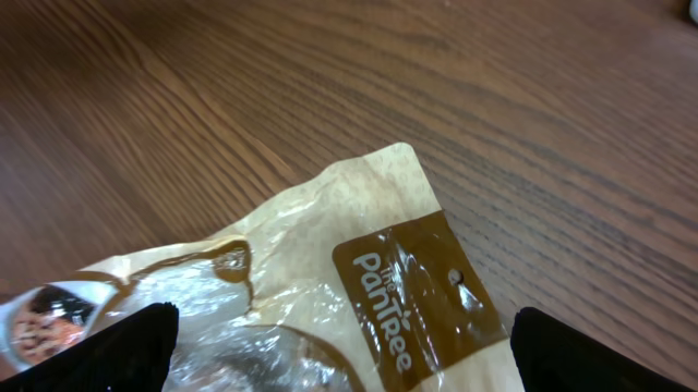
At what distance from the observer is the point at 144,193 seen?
214 mm

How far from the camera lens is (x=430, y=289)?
0.577 ft

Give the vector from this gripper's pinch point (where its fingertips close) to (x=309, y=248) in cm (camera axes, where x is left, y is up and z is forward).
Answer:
(2.0, 0.5, 9.6)

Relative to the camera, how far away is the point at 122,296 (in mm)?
182

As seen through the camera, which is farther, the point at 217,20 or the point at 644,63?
the point at 217,20

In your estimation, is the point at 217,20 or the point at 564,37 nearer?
the point at 564,37

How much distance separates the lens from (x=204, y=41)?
0.765ft

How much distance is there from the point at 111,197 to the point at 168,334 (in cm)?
16.2

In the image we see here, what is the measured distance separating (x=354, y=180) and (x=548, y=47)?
5.22 inches

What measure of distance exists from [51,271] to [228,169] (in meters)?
0.124

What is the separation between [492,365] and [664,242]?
0.332 ft

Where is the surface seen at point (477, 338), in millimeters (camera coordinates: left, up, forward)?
(-63, -69, 169)

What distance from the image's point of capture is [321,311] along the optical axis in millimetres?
179

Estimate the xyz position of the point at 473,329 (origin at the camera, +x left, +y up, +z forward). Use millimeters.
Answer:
(-62, -65, 170)

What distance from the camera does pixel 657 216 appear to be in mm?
170

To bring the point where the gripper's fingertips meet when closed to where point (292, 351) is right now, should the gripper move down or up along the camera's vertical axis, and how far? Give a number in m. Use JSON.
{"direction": "down", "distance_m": 0.043}

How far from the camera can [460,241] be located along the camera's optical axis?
0.593 feet

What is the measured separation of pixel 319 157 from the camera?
7.99 inches

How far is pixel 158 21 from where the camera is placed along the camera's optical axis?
0.243m

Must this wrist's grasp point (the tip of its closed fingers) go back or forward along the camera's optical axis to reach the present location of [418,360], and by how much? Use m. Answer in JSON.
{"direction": "forward", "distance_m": 0.074}

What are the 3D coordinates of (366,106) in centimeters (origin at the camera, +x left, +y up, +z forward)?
(-1.2, 5.1, 20.6)

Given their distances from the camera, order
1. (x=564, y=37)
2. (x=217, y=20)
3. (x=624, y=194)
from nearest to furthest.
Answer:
(x=624, y=194), (x=564, y=37), (x=217, y=20)

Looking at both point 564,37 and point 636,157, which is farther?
point 564,37

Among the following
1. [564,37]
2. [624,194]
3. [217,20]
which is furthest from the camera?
[217,20]

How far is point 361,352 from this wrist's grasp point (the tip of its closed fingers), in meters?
0.089

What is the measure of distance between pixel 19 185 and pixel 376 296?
24.1 cm

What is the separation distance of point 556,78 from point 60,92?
12.45 inches
